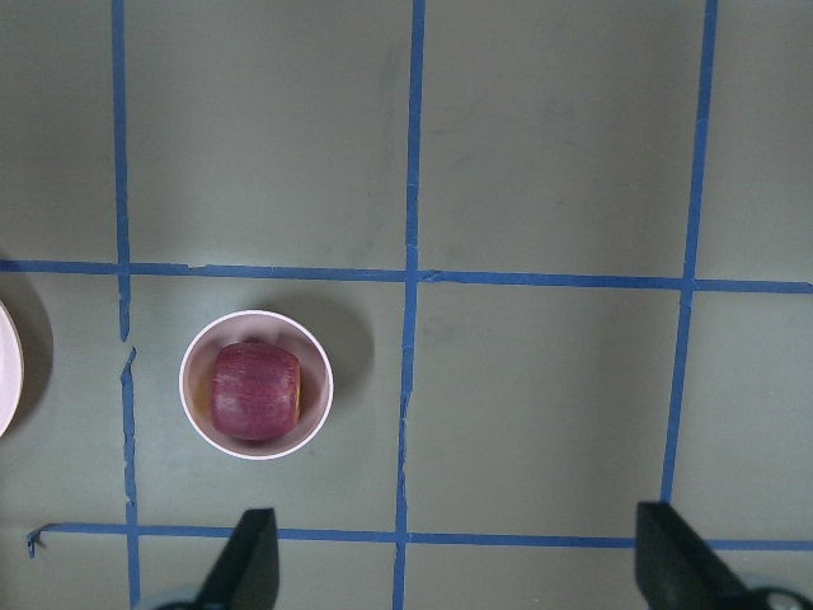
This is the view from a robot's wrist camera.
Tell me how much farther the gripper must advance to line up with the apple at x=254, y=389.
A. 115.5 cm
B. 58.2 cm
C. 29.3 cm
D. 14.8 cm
C

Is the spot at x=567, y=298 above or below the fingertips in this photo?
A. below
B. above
B

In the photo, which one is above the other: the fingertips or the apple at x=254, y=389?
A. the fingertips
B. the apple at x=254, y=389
B

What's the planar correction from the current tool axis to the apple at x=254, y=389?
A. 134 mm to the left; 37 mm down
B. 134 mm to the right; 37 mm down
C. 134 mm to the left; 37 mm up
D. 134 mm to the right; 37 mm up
A

